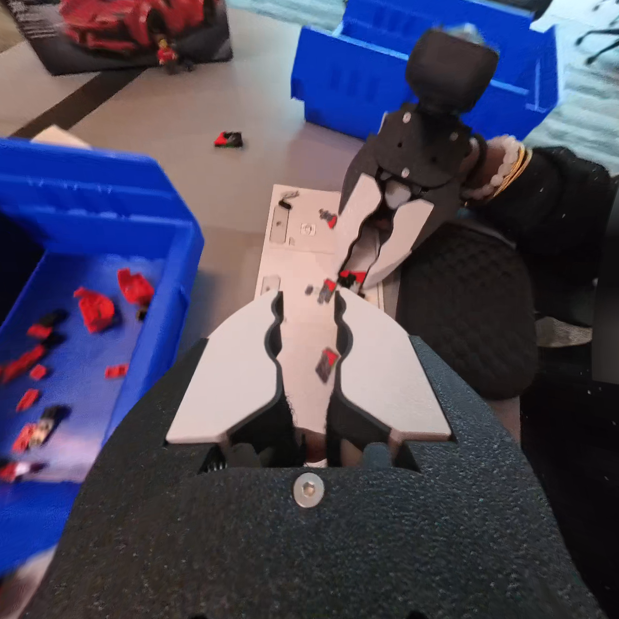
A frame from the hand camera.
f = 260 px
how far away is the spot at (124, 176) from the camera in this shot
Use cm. 18.0 cm
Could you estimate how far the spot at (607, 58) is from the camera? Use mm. 2324 mm
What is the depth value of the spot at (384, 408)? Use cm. 6.9 cm
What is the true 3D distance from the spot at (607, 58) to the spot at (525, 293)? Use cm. 391.1 cm
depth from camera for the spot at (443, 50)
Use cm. 13.1 cm
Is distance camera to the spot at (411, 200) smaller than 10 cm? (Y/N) N
